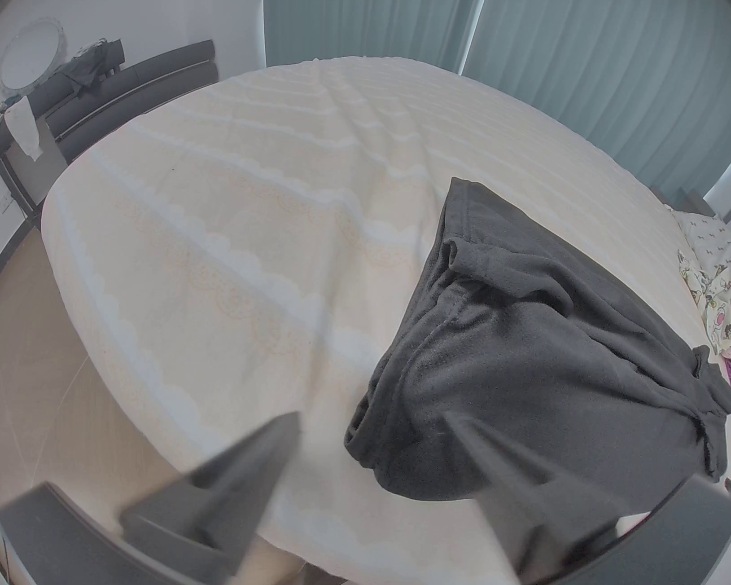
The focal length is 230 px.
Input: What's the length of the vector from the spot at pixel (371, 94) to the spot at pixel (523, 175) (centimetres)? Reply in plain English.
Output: Straight-line distance, the spot at pixel (371, 94) to the spot at pixel (523, 175): 28.7cm.
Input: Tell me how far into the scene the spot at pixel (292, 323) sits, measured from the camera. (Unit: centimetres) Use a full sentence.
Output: Along the camera's viewing axis, the spot at pixel (292, 323) is 11.3cm out.
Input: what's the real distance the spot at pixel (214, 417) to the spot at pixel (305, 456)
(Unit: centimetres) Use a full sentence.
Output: The spot at pixel (214, 417) and the spot at pixel (305, 456) sit about 4.5cm from each other.
